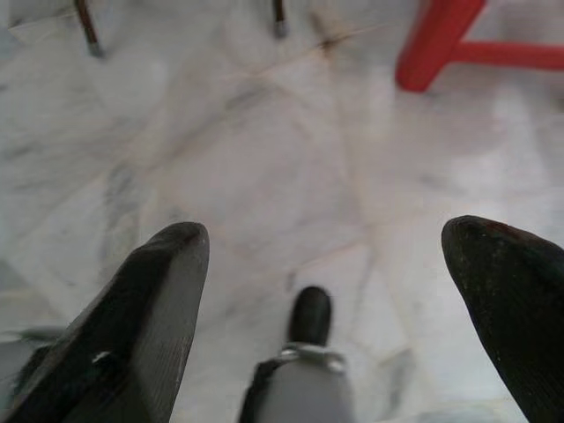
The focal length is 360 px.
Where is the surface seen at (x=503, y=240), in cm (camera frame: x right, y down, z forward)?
(4.8, 0.6, 7.6)

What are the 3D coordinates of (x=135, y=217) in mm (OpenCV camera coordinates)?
(-290, 14, 713)

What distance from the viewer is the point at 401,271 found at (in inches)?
24.62

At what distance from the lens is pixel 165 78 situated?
2.570 feet

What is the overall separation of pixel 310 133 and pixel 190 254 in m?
0.619

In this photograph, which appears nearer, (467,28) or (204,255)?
(204,255)

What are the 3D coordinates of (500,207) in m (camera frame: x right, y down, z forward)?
(0.385, -0.005, 0.622)

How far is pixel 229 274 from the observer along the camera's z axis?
667 mm

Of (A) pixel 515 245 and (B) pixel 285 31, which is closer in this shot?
(A) pixel 515 245

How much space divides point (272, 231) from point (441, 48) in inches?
15.84

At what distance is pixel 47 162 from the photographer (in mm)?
797

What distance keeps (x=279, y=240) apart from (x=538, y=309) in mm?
600

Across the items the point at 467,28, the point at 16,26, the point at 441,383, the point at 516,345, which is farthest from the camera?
the point at 16,26

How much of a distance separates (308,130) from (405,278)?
0.320 metres

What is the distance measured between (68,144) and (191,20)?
39.0cm

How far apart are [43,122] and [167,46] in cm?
33.4

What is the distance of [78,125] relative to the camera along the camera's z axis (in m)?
0.797

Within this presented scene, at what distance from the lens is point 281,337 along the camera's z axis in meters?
0.643

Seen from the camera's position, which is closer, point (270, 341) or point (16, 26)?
point (270, 341)

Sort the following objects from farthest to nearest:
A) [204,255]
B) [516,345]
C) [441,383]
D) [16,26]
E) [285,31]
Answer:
[16,26] → [285,31] → [441,383] → [204,255] → [516,345]

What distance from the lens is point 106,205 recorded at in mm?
737

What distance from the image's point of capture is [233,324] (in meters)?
0.657

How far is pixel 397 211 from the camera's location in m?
0.638
